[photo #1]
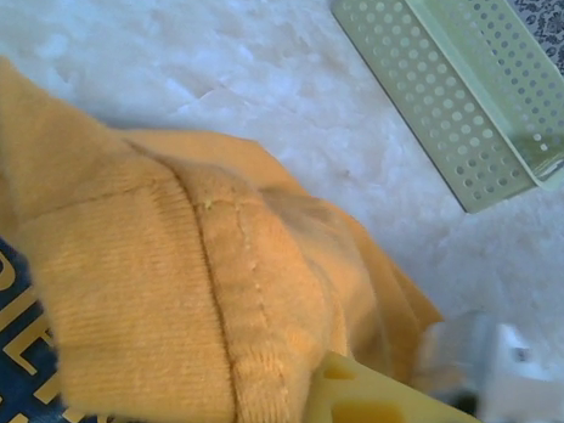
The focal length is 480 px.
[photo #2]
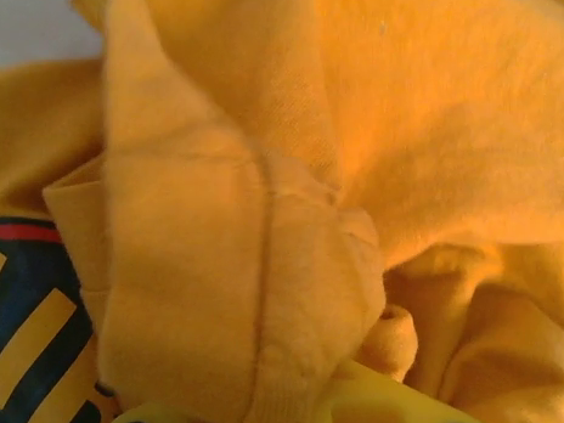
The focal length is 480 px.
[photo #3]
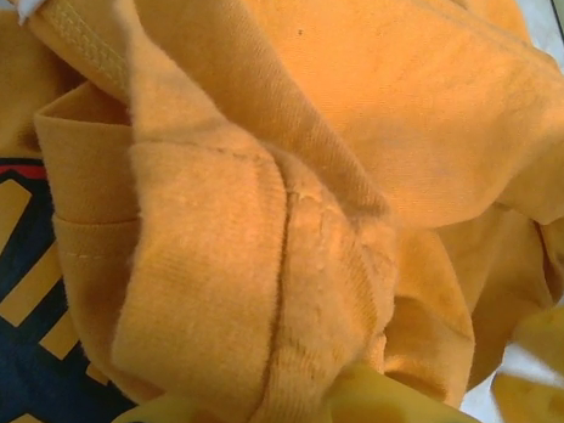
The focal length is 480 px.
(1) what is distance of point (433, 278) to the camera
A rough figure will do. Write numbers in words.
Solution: sixteen centimetres
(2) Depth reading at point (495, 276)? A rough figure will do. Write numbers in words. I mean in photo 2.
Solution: fourteen centimetres
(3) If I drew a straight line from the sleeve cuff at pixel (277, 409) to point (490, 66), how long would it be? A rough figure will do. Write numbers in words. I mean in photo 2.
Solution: eleven centimetres
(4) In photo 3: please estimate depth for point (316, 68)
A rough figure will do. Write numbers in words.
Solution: twelve centimetres
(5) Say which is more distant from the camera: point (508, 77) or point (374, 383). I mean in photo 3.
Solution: point (508, 77)
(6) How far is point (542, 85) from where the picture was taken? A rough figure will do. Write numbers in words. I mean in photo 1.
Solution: fifty-seven centimetres
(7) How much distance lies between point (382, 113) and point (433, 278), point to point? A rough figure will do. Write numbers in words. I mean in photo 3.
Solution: six centimetres
